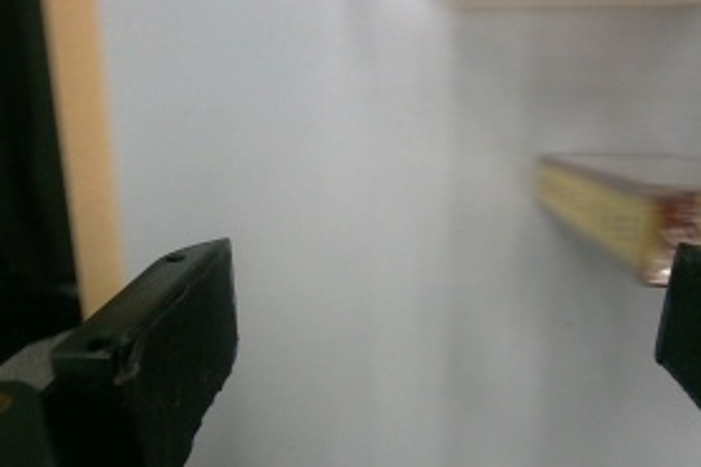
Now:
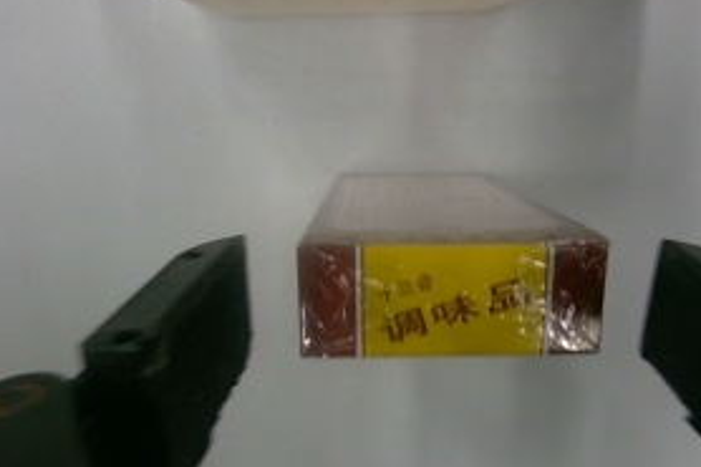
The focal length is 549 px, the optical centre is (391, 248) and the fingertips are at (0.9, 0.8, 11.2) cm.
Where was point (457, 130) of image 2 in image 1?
[648, 117]
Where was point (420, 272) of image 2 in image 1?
out of view
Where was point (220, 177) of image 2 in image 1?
[434, 156]
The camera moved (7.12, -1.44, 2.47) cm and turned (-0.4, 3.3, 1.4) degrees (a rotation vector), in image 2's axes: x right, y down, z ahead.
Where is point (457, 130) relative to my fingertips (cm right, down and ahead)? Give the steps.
In image 1: (648, 117)
Lens distortion: small
Corrected for the turn = (648, 117) rotated by (0.4, -3.3, -1.4) degrees = (608, 110)
Disparity in x = 608 - 457 = 151 px
Pixels from centre = 608 - 391 = 217 px
Depth = (focal length * move right - pixels from centre * move ahead) / disparity = (549 * 7.12 - 217 * 2.47) / 151 = (3908.88 - 535.99) / 151 = 3372.89 / 151 = 22.3 cm
Right of the camera = (x - centre x) * depth / focal length = (457 - 391) * 22.3 / 549 = 2.7 cm
Down from the camera = (y - centre y) * depth / focal length = (130 - 248) * 22.3 / 549 = -4.8 cm
Offset = (right, down, depth) - fingertips = (2.7, -4.8, 22.3) - (0.9, 0.8, 11.2) = (1.8, -5.6, 11.1) cm
Is that point where the fingertips would close? no
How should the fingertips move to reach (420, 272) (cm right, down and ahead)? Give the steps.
In image 1: out of view, so can't triangulate
Depth ~ 10.3 cm
Right of the camera = (x - centre x) * depth / focal length = (420 - 391) * 10.3 / 549 = 0.5 cm
Down from the camera = (y - centre y) * depth / focal length = (272 - 248) * 10.3 / 549 = 0.5 cm
Offset = (right, down, depth) - fingertips = (0.5, 0.5, 10.3) - (0.9, 0.8, 11.2) = (-0.4, -0.3, -0.9) cm
Is that point where the fingertips would close? yes
